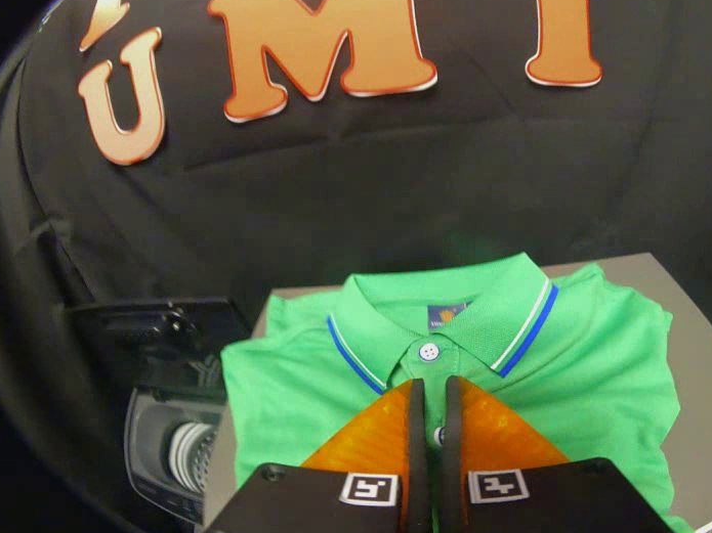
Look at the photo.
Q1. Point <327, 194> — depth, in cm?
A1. about 61.3 centimetres

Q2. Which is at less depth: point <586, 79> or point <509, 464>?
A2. point <509, 464>

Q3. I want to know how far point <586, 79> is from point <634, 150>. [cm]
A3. about 20.3 centimetres

